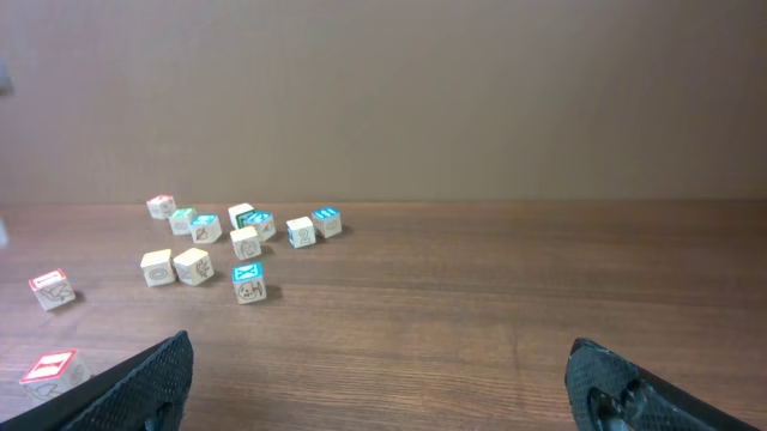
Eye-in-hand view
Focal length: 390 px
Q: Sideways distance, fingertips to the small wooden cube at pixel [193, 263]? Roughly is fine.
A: left 217 mm
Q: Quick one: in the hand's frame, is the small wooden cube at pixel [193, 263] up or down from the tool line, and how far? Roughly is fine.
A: down 167 mm
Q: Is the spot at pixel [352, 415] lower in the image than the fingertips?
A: yes
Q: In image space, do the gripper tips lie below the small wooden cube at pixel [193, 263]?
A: yes
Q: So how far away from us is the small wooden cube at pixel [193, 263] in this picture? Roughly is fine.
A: 447 mm
